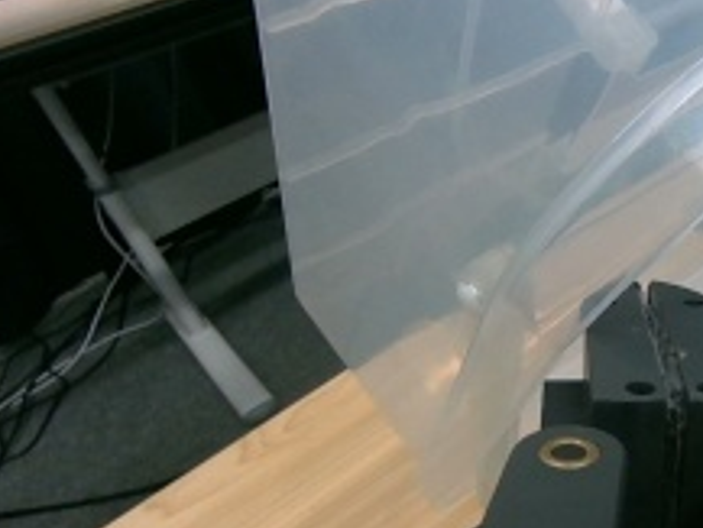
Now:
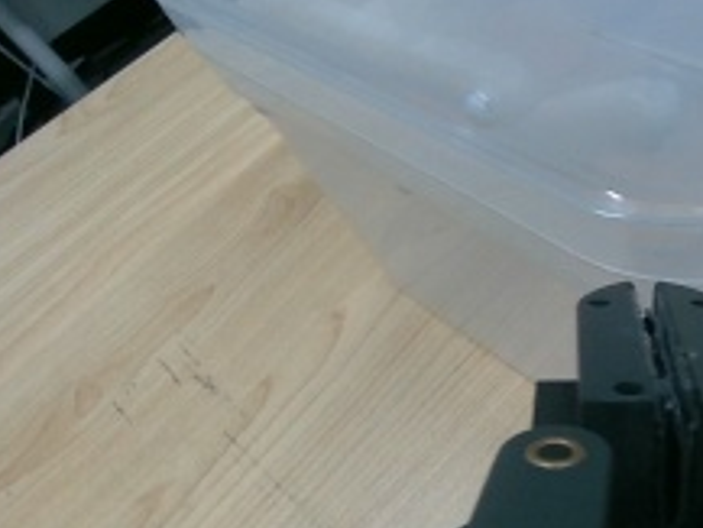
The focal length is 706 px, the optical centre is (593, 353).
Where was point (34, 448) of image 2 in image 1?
out of view
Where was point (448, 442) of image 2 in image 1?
out of view
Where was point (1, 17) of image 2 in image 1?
[120, 218]
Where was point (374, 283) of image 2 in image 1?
out of view
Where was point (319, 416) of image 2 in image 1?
out of view
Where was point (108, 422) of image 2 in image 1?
out of view
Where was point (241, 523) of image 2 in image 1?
out of view
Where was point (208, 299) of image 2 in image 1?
out of view
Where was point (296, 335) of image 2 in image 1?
out of view
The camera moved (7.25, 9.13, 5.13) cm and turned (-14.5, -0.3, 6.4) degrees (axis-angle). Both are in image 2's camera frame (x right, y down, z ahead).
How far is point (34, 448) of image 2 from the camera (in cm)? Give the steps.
Same point in image 1: out of view, so can't triangulate
Estimated depth ~ 24.3 cm
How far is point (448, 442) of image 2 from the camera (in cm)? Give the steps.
Same point in image 1: out of view, so can't triangulate
Estimated depth ~ 21.2 cm
